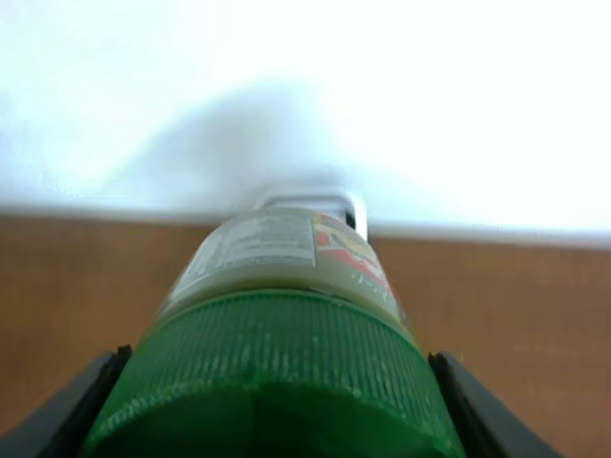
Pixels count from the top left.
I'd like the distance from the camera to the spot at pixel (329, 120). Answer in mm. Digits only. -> 304
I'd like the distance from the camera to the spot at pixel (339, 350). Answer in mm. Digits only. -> 67
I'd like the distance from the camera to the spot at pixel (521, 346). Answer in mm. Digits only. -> 314
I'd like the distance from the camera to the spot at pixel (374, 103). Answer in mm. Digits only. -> 283
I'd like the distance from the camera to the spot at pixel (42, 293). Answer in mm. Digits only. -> 433
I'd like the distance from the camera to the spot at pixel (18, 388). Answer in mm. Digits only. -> 372
